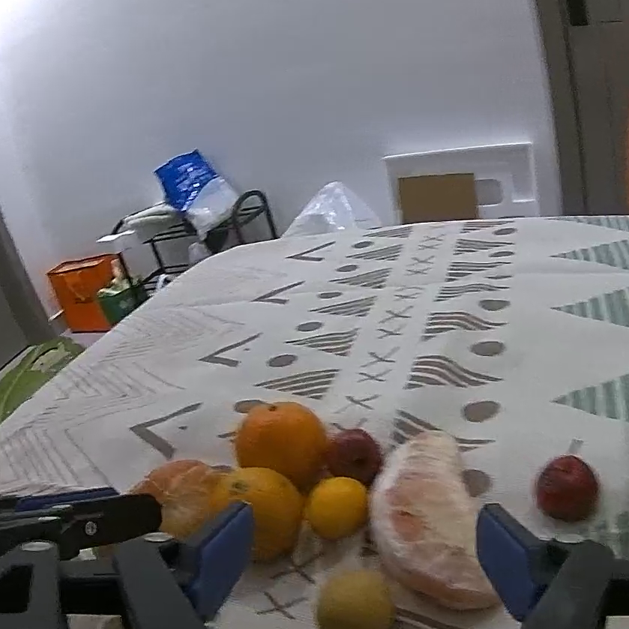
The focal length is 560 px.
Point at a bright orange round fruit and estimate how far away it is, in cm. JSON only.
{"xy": [283, 436], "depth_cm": 23.8}
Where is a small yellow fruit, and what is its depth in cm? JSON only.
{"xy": [337, 507], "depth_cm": 21.4}
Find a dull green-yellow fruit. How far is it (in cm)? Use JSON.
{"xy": [354, 615], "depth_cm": 17.0}
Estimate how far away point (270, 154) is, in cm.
179.9
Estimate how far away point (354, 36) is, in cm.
146.9
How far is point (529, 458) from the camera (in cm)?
22.9
